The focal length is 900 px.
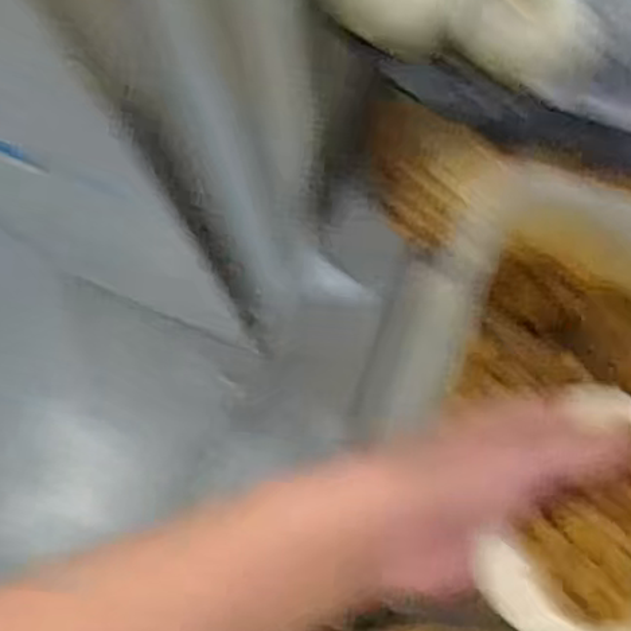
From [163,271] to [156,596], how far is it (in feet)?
4.003

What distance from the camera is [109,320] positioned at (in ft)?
4.882

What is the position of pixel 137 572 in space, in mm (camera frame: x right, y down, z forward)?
(-57, 84, 297)

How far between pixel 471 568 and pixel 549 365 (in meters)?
0.203

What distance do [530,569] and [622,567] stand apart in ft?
0.120

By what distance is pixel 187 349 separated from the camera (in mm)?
1518

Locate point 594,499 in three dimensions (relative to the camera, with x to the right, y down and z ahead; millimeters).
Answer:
(112, 75, 349)

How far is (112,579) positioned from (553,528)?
0.171 meters

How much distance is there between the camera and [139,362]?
4.956ft

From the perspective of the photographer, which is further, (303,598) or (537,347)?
(537,347)

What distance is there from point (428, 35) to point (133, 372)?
1.114 metres

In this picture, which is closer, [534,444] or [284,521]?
[284,521]

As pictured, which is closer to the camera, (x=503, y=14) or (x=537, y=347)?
(x=503, y=14)

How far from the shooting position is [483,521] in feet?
1.149

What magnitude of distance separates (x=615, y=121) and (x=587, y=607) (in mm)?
269

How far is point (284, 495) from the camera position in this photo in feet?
1.075

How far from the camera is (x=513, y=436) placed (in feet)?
1.165

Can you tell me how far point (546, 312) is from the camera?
20.16 inches

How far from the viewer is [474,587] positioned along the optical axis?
34.7 centimetres

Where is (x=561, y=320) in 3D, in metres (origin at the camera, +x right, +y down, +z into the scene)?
(0.143, 0.004, 0.512)

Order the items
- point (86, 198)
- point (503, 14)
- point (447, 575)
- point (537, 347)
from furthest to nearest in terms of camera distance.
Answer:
point (86, 198) > point (537, 347) > point (503, 14) > point (447, 575)

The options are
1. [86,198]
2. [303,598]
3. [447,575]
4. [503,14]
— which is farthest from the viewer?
[86,198]

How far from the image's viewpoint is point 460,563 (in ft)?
1.135
